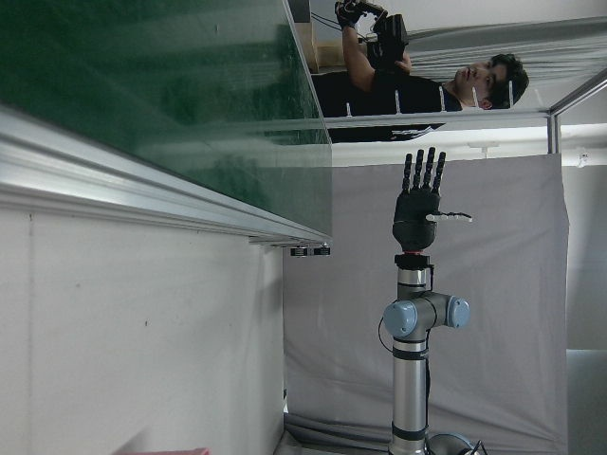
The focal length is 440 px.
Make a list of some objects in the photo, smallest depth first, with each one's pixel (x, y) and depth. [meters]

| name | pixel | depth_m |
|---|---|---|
| green chalkboard | [217, 96] | 0.279 |
| gray curtain | [499, 379] | 1.443 |
| gray curtain | [557, 51] | 2.352 |

